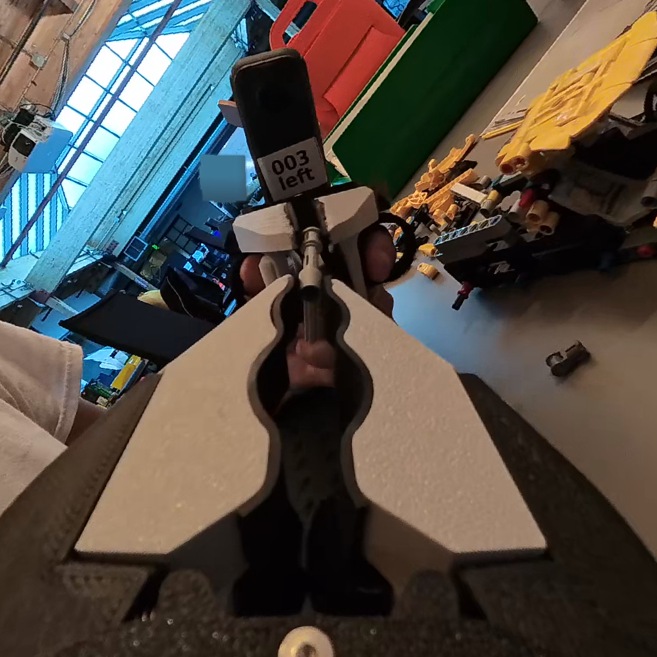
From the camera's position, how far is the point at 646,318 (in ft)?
0.601

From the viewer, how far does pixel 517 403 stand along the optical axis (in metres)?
0.210

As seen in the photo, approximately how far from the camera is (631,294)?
197mm

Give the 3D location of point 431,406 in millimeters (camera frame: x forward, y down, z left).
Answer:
(88, 15, -19)

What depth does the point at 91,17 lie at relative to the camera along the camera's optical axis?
4486 mm

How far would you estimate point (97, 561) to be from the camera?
0.062m

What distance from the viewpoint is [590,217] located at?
0.678ft

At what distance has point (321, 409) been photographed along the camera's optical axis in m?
0.325

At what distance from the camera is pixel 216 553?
0.067 m

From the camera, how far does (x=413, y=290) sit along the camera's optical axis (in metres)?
0.377
